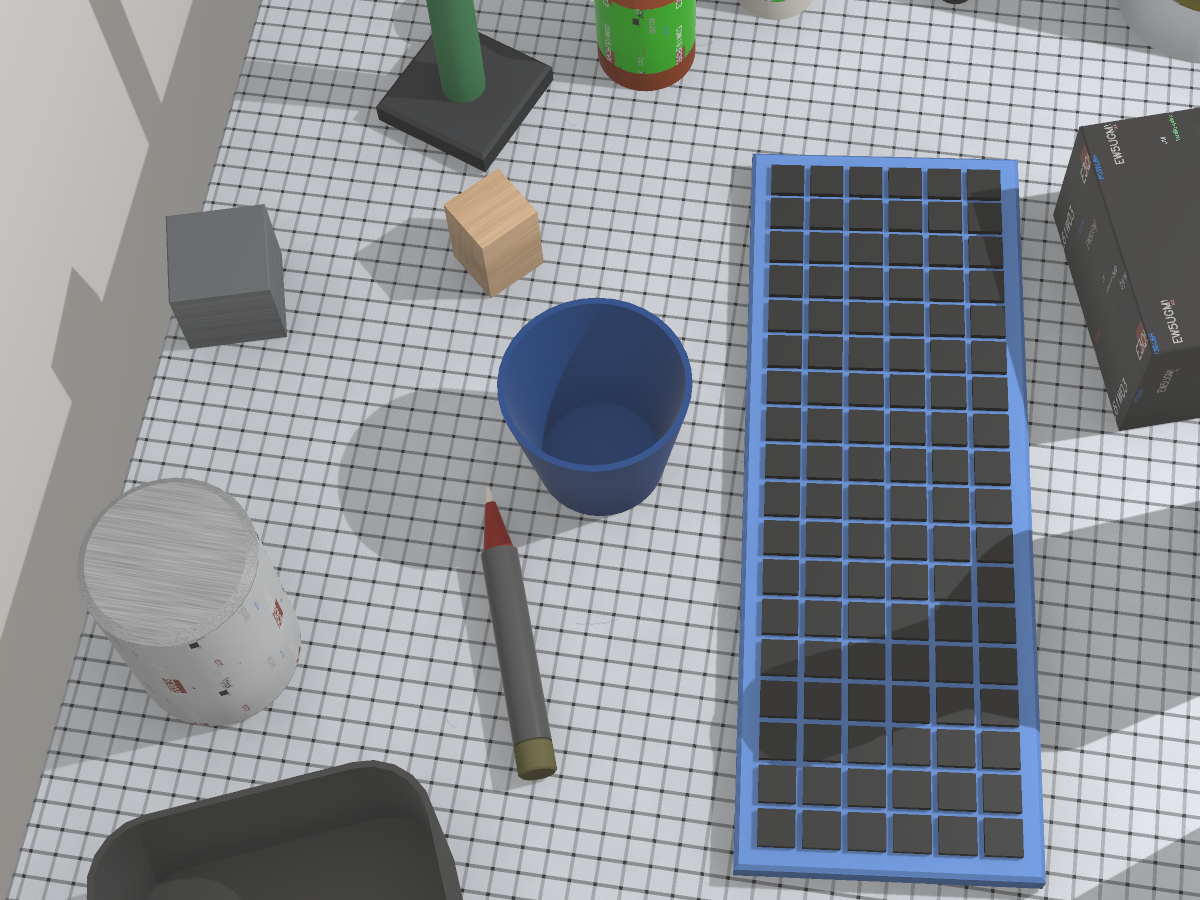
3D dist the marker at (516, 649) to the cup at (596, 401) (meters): 0.13
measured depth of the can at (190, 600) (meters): 0.82
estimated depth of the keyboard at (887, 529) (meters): 0.93
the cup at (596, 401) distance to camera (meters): 0.97
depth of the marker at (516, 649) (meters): 0.91
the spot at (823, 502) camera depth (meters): 0.93
